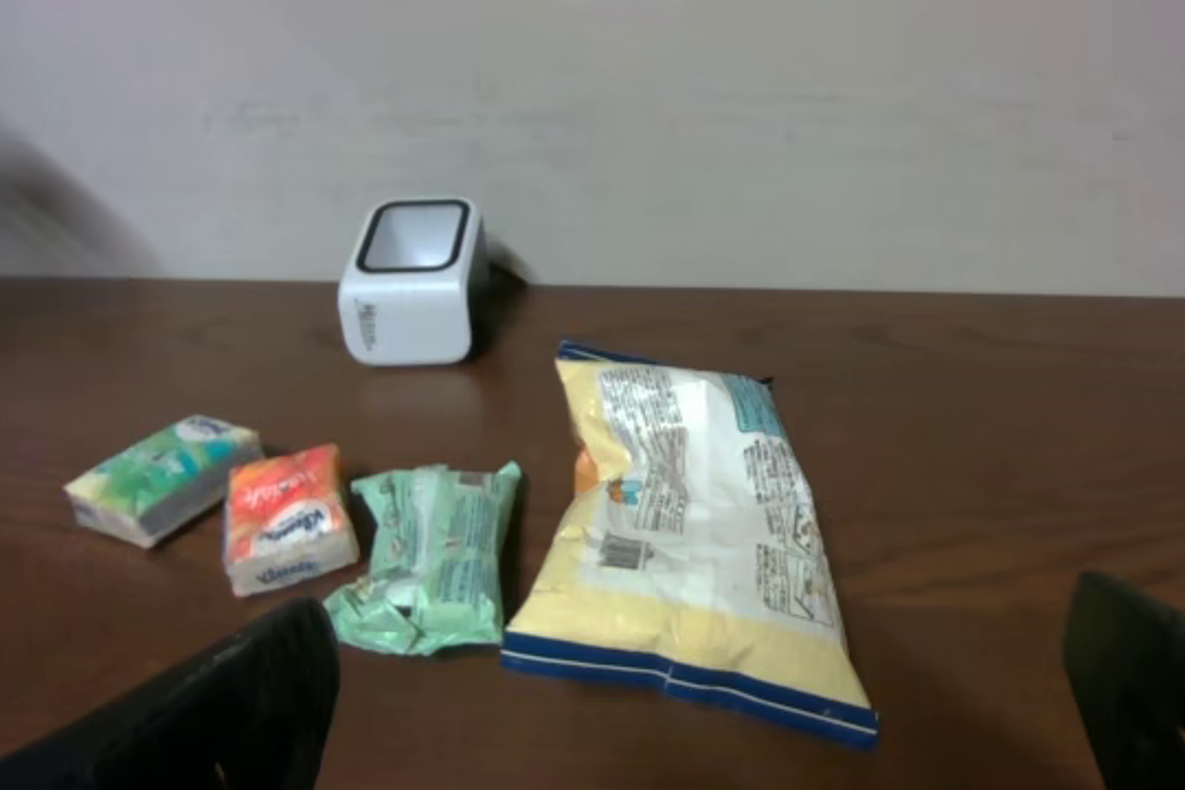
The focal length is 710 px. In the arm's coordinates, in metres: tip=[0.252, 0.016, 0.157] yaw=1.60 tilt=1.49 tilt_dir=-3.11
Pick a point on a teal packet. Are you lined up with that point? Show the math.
Teal packet: at (420, 606)
Going straight down, the gripper lands: below the picture
Gap right in the picture ≈ -0.105 m
Gap up in the picture ≈ 0.133 m
Picture right, in the arm's axes = (cos(yaw), sin(yaw)) = (cos(1.60), sin(1.60)) = (-0.029, 1.000)
Picture up, in the arm's axes = (-sin(yaw), cos(yaw)) = (-1.000, -0.029)
Move = gap right × picture right + gap up × picture up = -0.105 × (-0.029, 1.000) + 0.133 × (-1.000, -0.029) = (-0.130, -0.109) m
New position = tip + move = (0.252, 0.016) + (-0.130, -0.109) = (0.122, -0.093) m
Distance to move = √((-0.130)² + (-0.109)²) = 0.170 m
Lined up (within 0.02 m)? 0.170 ≥ 0.02, so no
